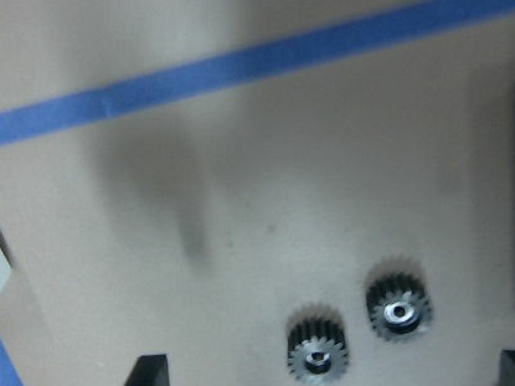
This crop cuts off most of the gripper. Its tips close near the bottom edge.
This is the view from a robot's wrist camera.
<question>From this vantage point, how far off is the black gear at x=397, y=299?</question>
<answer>Roughly 0.190 m.</answer>
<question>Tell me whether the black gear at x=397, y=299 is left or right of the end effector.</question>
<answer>Right.</answer>
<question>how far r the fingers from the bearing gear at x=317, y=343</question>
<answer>Roughly 0.044 m.</answer>
